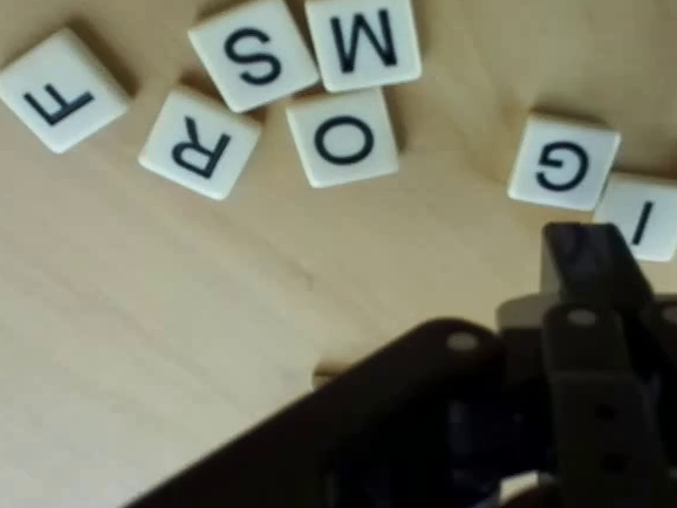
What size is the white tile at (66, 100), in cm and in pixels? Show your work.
Physical size: about 1.8 cm
Edge pixels: (26, 52), (94, 133)
Size in the image = sqrt((94 - 26)^2 + (133 - 52)^2) = 106 px
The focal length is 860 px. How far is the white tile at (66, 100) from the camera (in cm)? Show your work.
Depth = focal length * physical size / size in the image = 860 * 1.8 / 106 = 14.6 cm
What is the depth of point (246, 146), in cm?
16.6
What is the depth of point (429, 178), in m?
0.17
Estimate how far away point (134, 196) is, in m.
0.18
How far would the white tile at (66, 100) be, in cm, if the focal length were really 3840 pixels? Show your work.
Depth = focal length * physical size / size in the image = 3840 * 1.8 / 106 = 65.2 cm
